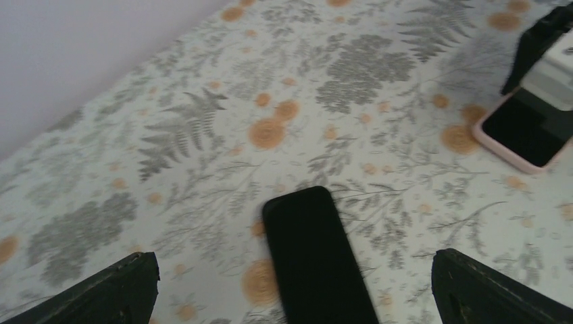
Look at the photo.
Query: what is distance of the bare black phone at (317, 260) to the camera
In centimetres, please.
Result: 27.0 cm
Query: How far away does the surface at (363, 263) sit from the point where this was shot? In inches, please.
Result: 10.7 in
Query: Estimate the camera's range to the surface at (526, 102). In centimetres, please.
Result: 31.9 cm
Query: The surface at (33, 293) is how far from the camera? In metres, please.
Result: 0.304 m
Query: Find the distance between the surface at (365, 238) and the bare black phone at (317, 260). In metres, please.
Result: 0.052 m
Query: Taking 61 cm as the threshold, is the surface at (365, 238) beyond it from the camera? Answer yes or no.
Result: no
